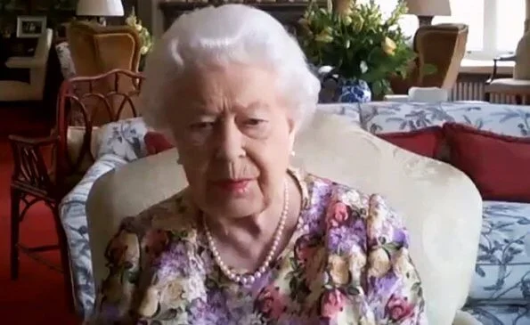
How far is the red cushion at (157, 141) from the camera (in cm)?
264.8
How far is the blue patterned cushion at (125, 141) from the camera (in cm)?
293.9
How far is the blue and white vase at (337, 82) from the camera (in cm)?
365.2
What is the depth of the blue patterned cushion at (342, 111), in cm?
314.3
